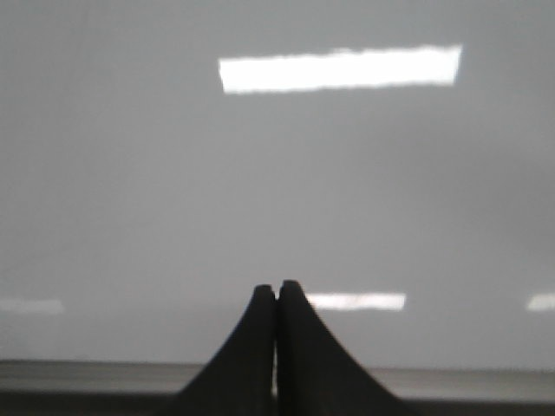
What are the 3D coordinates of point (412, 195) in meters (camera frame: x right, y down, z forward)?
(0.087, -0.002, 0.282)

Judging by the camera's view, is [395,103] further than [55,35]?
No

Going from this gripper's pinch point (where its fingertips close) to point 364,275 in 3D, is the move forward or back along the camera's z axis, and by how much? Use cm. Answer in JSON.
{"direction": "forward", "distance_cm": 15.6}

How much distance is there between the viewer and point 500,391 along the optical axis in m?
0.249

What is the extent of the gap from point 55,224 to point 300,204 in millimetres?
169

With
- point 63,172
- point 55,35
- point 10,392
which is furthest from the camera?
point 55,35

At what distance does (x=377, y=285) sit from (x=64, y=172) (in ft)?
0.754

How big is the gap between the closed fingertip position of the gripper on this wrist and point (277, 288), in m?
0.159

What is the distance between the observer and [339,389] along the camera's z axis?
0.068 meters

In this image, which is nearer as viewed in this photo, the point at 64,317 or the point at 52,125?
the point at 64,317

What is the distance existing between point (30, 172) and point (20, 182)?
0.010m

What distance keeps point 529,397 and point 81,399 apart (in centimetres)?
26.8

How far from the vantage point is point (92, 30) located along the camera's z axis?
33.3cm

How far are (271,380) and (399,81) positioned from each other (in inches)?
10.52

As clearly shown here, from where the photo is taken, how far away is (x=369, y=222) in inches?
11.01

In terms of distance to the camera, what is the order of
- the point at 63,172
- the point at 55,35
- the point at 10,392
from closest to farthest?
the point at 10,392 → the point at 63,172 → the point at 55,35

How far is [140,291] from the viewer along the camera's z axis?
0.280 meters

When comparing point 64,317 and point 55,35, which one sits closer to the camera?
point 64,317

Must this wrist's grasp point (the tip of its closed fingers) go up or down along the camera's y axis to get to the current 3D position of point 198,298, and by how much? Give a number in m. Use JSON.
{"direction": "down", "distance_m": 0.033}

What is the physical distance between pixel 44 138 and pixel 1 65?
0.249 feet

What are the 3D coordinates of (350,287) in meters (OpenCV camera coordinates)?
(0.045, 0.057, 0.272)

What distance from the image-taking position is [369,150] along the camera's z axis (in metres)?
0.290

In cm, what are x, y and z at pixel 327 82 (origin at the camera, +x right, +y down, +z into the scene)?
(3.3, -8.3, 30.3)

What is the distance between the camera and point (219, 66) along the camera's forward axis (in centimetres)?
31.7

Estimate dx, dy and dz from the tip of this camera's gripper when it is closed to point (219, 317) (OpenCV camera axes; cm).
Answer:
(-4.0, 4.4, 15.5)

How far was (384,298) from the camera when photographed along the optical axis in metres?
0.270

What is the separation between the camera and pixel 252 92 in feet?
1.015
